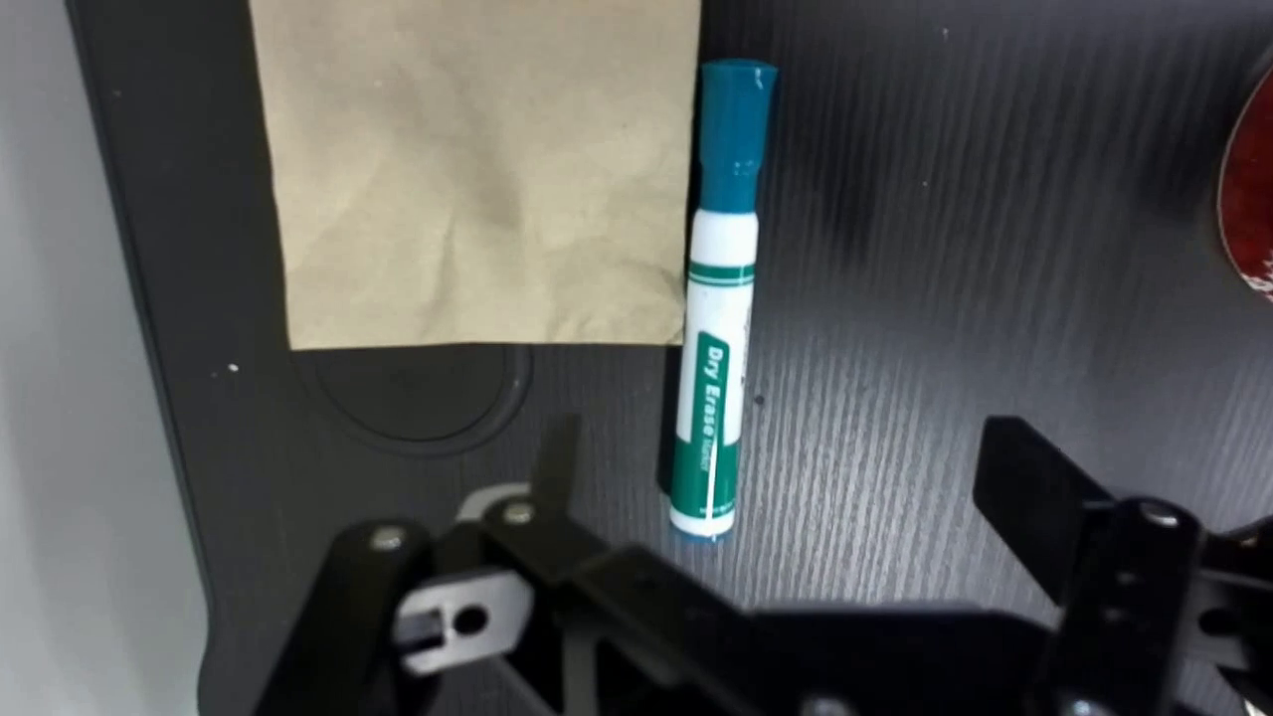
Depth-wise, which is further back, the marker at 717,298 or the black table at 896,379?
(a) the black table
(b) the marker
(a) the black table
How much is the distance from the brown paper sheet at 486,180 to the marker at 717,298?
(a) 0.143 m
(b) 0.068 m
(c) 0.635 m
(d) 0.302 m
(b) 0.068 m
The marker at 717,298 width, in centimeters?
1.8 cm
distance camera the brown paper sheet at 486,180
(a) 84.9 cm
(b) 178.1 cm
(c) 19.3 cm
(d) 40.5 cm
(c) 19.3 cm
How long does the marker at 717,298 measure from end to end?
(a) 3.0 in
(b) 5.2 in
(b) 5.2 in
